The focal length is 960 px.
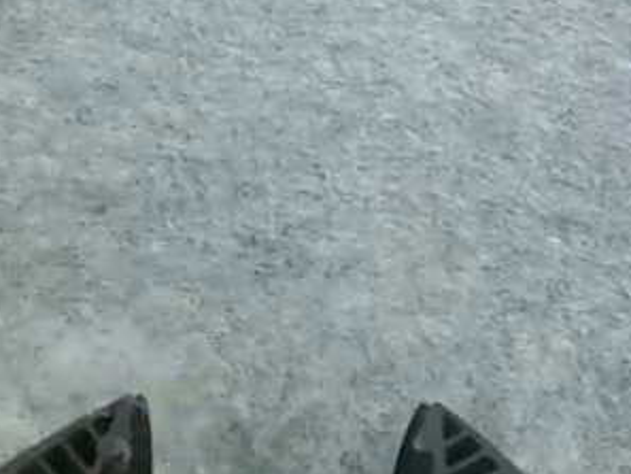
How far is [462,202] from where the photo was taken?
0.260 metres

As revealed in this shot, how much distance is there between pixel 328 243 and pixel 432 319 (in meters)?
0.031

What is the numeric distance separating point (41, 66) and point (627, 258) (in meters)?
0.162

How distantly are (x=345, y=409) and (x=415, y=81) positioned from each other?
0.370 ft

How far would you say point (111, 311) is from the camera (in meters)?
0.212

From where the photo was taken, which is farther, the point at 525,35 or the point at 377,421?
the point at 525,35

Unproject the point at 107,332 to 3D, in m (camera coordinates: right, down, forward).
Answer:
(-0.046, 0.021, 0.208)

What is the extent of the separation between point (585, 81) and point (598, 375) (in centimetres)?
10.7

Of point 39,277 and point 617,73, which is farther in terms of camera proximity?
point 617,73

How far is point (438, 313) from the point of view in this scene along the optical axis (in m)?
0.235

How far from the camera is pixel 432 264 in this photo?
0.801 feet

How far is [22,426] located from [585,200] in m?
0.162

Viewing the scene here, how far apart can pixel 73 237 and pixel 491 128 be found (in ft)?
0.412

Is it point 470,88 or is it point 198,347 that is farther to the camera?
point 470,88

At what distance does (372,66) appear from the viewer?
28.5 cm

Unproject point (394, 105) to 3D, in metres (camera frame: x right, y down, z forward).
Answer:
(0.022, -0.037, 0.277)

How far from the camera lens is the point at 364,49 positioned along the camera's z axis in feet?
0.949

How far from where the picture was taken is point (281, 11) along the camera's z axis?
0.953 feet

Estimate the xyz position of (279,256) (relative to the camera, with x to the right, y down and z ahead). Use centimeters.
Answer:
(-0.9, 0.5, 23.3)

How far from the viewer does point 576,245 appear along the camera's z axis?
0.856 ft

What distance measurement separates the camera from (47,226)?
0.725ft
